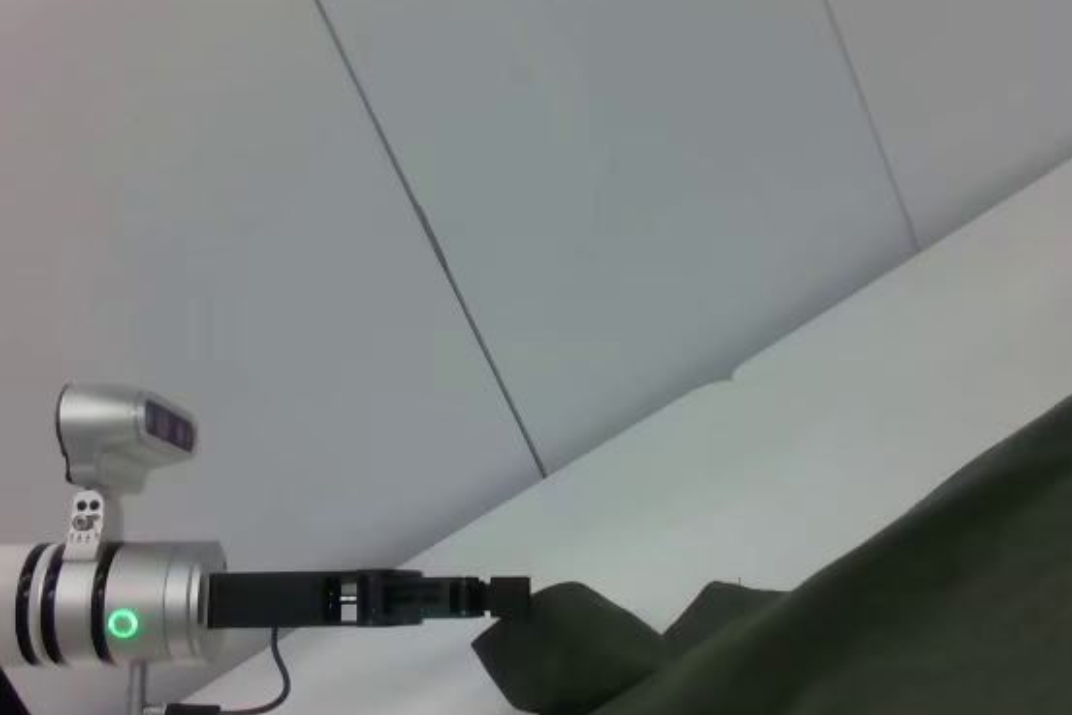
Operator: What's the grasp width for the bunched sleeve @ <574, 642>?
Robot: Somewhere near 7.6 cm.
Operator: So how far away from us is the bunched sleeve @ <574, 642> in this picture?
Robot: It's 56.7 cm away.
